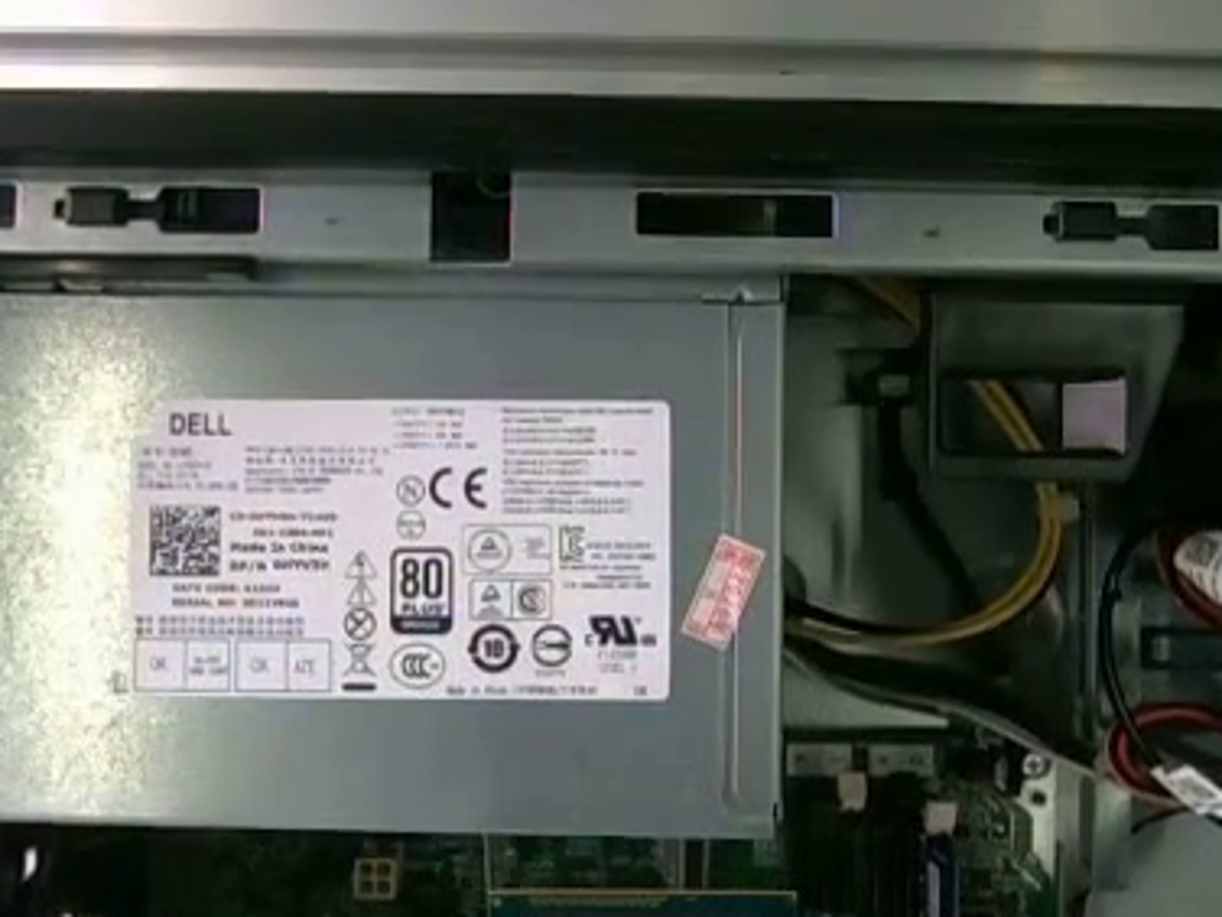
check: width of the white label seen at (x=329, y=547) < 3 inches?
A: Yes B: No
Answer: A
Please tell me the depth of the white label seen at (x=329, y=547) as seen from the camera.
A: 4.2 inches B: 7.3 inches
Answer: B
how long is the thing, the white label seen at (x=329, y=547)
A: 4.5 inches B: 6.8 inches C: 3.0 inches D: 2.0 inches
Answer: C
